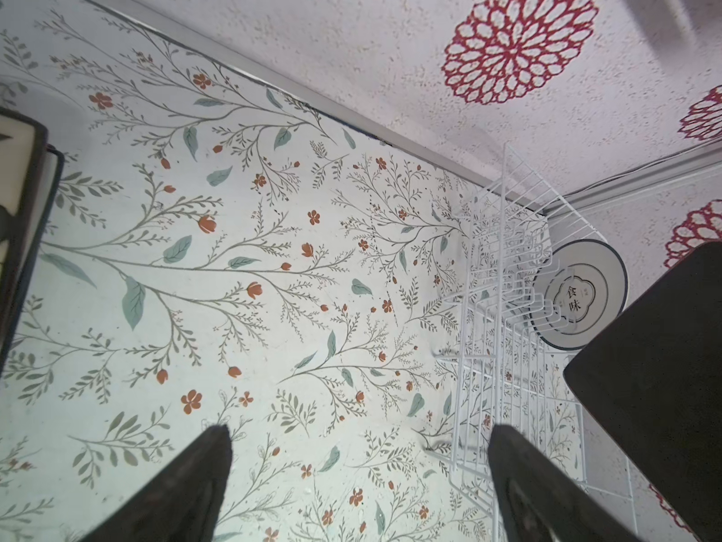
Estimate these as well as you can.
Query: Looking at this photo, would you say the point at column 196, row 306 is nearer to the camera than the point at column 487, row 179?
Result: yes
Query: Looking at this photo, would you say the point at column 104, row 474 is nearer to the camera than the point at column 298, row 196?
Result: yes
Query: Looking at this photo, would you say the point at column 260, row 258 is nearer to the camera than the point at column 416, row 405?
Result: yes
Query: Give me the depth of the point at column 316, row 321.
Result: approx. 0.340 metres
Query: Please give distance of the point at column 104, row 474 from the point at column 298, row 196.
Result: approx. 0.284 metres
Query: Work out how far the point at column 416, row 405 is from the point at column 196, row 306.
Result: approx. 0.285 metres
